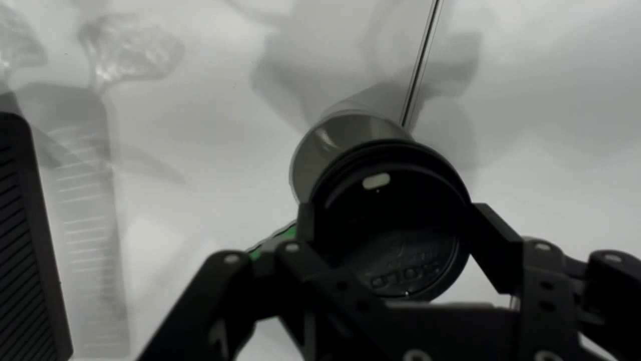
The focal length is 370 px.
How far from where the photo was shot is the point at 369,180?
161mm

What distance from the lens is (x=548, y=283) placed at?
96 mm

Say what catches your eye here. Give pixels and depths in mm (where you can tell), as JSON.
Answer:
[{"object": "small whitish cup", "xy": [346, 131]}, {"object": "lid", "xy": [400, 255], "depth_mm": 166}]

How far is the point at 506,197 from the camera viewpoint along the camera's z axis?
1.036ft

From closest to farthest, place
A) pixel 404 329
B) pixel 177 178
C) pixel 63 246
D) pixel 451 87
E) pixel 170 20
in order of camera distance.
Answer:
pixel 404 329
pixel 170 20
pixel 451 87
pixel 177 178
pixel 63 246

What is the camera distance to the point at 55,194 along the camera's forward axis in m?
0.305

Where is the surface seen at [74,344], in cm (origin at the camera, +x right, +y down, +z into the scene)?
(-24.8, 16.3, 36.8)

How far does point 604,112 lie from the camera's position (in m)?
0.289

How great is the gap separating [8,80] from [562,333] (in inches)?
13.96

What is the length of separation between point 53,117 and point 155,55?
0.096m

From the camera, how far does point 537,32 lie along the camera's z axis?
264 millimetres

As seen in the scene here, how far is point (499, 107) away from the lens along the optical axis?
0.285 metres

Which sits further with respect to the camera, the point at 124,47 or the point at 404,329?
the point at 124,47

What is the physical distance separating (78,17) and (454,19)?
10.25 inches

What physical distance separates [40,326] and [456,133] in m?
0.386

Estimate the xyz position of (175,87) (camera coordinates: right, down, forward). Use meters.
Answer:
(-0.109, -0.070, 0.272)

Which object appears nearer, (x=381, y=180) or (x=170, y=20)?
(x=381, y=180)

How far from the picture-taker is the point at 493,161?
302mm
